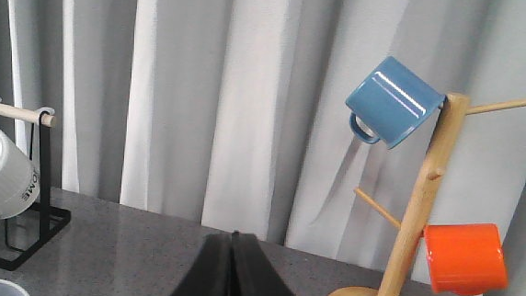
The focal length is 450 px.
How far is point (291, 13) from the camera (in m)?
0.56
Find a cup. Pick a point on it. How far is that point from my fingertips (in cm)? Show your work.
Where the fingertips would meet: pixel (240, 281), depth: about 11.7 cm
Cup: pixel (392, 101), depth: about 42.8 cm
Ahead = object depth - fingertip depth = 42.8 - 11.7 = 31.1 cm
Right of the fingertips: about 15.1 cm
Down from the fingertips: about -8.5 cm
Total distance = sqrt(ahead^2 + right^2 + down^2) = sqrt(31.1^2 + 15.1^2 + (-8.5)^2) = 35.6 cm
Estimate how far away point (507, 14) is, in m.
0.52
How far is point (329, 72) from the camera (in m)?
0.58
